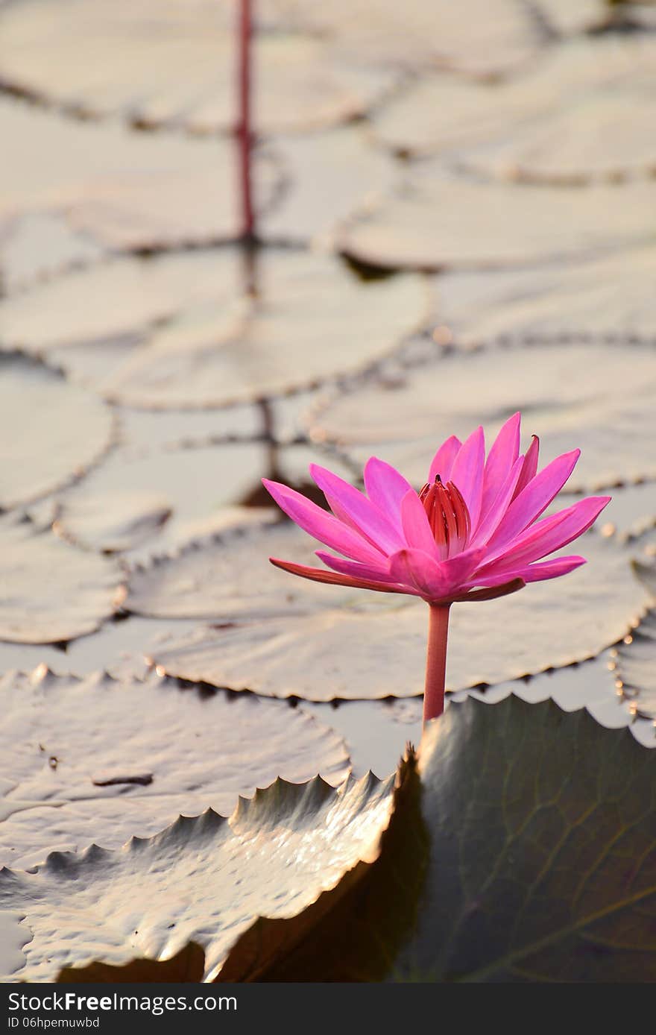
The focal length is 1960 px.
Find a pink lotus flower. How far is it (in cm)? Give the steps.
Location: (446, 531)
Edge pixels: (272, 559), (604, 506)
Size in pixels = √((604 - 272)² + (559 - 506)²) = 336 px
Actual size ≈ 14.4 cm
Distance = focal length · actual size / size in pixels = 1960 · 14.4 / 336 = 84.0 cm
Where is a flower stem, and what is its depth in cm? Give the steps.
Location: (436, 661)
Edge pixels: (431, 718), (440, 605)
Size in pixels = √((440 - 431)² + (718 - 605)²) = 113 px
Actual size ≈ 4.9 cm
Distance = focal length · actual size / size in pixels = 1960 · 4.9 / 113 = 85.0 cm
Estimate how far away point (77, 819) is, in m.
0.96
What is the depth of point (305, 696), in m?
1.04
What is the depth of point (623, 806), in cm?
82.1
